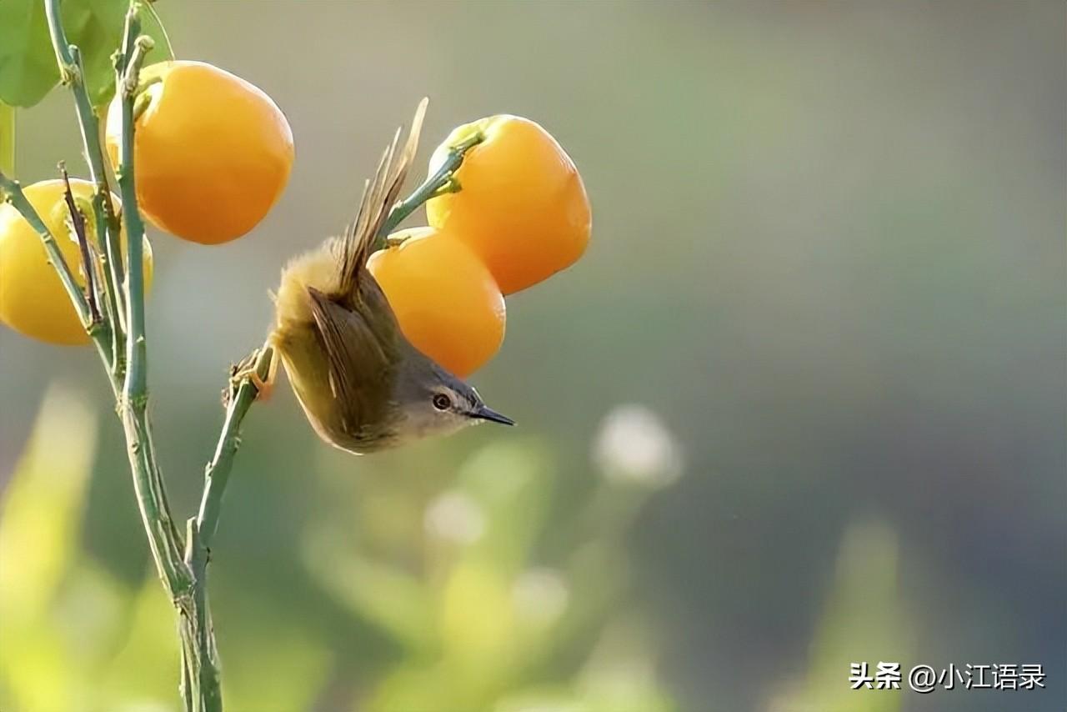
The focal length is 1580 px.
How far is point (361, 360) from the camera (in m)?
0.37
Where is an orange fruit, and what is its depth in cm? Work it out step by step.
Position in the image: (205, 151)
Edge pixels: (158, 65), (247, 229)
Size in pixels = sqrt((247 - 158)^2 + (229 - 65)^2) = 187 px
Real size: about 4.3 cm
Distance = focal length * real size / size in pixels = 1580 * 4.3 / 187 = 36.3 cm
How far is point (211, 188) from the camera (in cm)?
36.2
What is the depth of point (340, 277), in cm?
36.5
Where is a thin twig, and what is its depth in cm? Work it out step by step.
Position in the image: (231, 444)
Edge pixels: (194, 568), (265, 346)
Size in pixels = sqrt((265 - 194)^2 + (568 - 346)^2) = 233 px
Real size: about 5.3 cm
Distance = focal length * real size / size in pixels = 1580 * 5.3 / 233 = 35.9 cm
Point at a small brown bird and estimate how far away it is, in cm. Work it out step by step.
Position in the image: (364, 336)
Edge pixels: (383, 448), (396, 134)
Size in pixels = sqrt((396 - 383)^2 + (448 - 134)^2) = 314 px
Real size: about 7.4 cm
Distance = focal length * real size / size in pixels = 1580 * 7.4 / 314 = 37.2 cm
